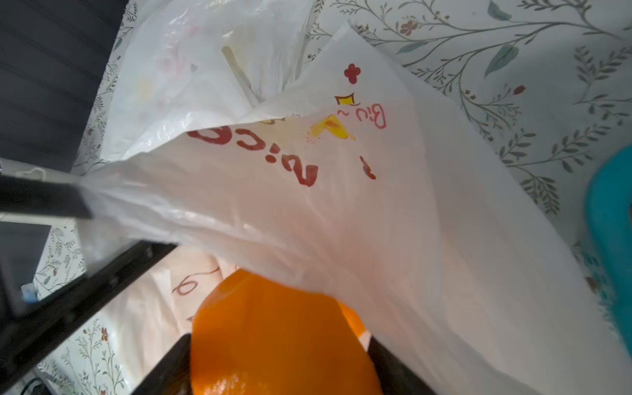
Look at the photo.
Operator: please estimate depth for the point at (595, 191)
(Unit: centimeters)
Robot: 21.3
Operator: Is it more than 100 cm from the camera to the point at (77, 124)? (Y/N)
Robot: N
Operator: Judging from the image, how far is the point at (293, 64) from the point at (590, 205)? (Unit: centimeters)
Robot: 29.3
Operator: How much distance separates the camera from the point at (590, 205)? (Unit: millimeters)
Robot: 213
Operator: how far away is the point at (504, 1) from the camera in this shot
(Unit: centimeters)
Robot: 25.9
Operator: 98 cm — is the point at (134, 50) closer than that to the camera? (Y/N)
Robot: Y
